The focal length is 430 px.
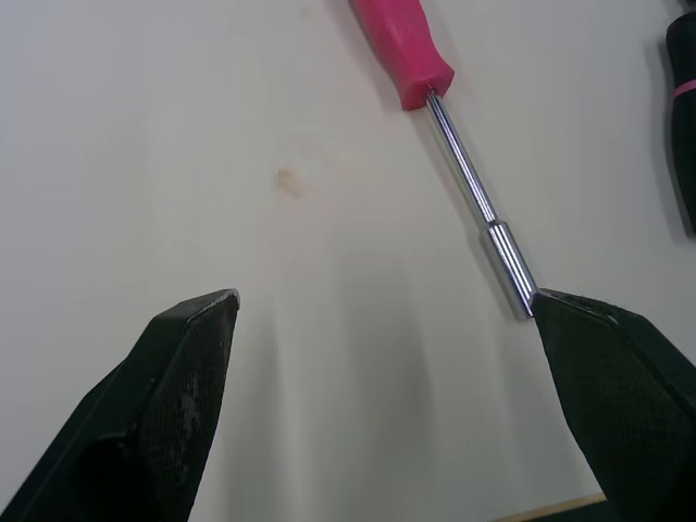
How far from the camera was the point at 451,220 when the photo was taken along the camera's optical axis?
149 mm

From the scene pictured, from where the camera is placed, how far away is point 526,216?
0.499 ft

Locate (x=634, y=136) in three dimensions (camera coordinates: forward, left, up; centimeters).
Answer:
(16.3, -10.8, 4.9)

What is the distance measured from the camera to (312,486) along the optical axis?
12.4 centimetres

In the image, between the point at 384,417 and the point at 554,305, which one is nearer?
the point at 554,305

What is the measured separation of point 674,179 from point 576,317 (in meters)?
0.11

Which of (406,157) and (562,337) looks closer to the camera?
(562,337)

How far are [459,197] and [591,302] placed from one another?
0.254 feet

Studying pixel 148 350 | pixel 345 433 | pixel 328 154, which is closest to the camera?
pixel 148 350

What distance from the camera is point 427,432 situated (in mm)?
130

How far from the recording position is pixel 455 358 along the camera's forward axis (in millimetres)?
137

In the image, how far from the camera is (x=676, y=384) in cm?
6.0

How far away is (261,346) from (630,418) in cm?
9.8

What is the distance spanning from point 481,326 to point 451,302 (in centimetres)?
1.2

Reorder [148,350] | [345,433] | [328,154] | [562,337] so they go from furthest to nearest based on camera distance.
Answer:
[328,154] → [345,433] → [562,337] → [148,350]

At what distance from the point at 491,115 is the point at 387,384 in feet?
0.35

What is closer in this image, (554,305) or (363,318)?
(554,305)

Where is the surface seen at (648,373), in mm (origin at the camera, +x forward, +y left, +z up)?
(64, -44, -16)

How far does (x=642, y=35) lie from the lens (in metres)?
0.18

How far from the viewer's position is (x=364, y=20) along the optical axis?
0.16m

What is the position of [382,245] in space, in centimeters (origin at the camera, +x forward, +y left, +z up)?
(14.6, -1.0, 0.6)

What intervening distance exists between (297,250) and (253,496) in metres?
0.07

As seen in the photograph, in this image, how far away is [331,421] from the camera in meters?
0.13
